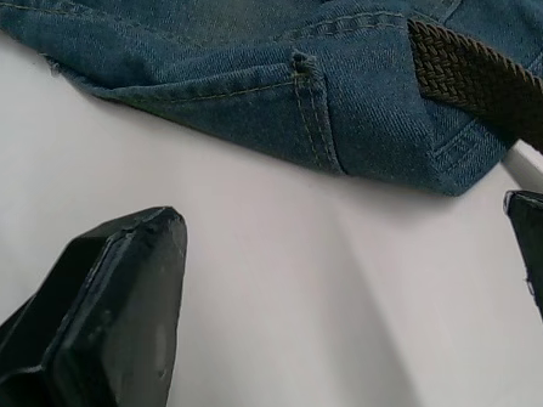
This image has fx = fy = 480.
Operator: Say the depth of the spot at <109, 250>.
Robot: ~7.2 centimeters.
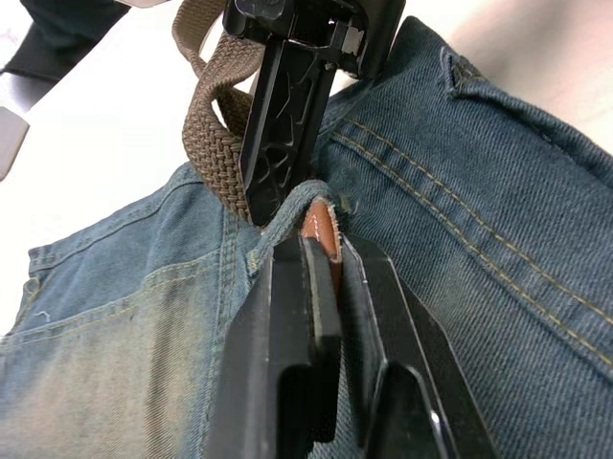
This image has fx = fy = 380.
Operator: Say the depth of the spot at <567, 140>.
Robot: ~10.1 centimeters.
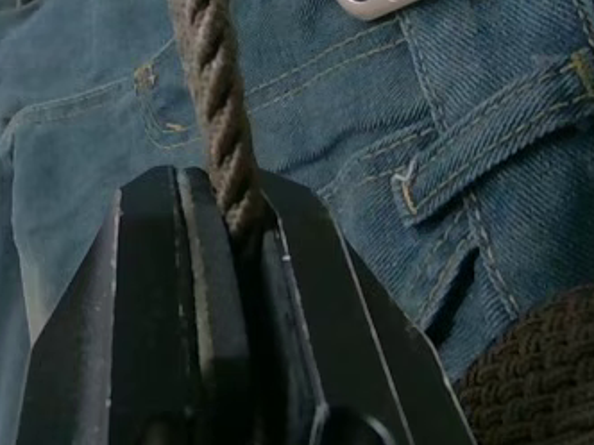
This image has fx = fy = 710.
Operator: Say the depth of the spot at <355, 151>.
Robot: ~17.6 centimeters.
